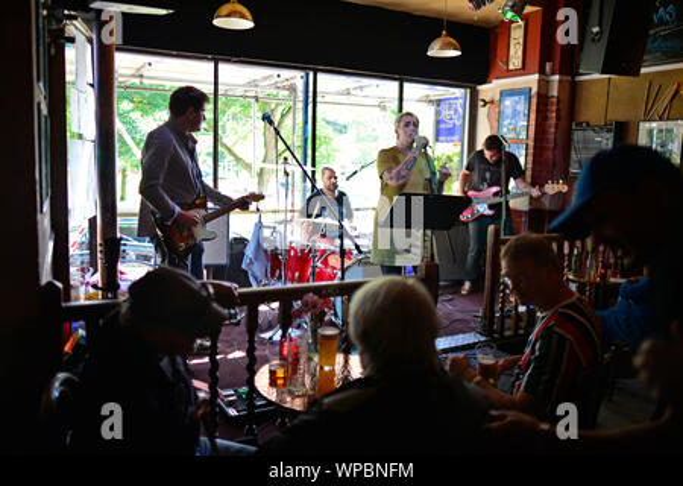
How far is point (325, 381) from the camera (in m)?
2.191
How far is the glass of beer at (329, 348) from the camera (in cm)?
218.4
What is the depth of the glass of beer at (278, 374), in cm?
225.4
